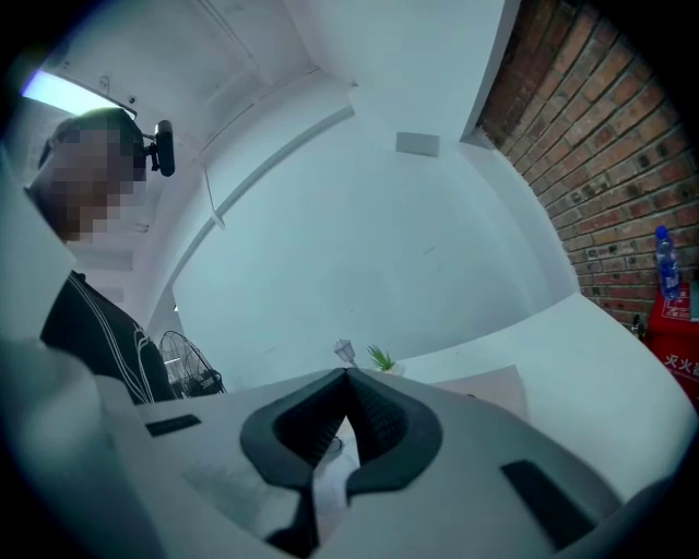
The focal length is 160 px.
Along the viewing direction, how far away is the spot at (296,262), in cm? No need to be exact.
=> 86 centimeters
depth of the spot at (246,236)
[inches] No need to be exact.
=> 37 inches
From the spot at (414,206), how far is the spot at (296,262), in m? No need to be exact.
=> 0.66 meters
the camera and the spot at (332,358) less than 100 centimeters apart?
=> yes
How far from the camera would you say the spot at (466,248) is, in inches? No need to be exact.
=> 26 inches
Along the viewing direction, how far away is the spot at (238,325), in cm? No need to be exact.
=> 95 centimeters
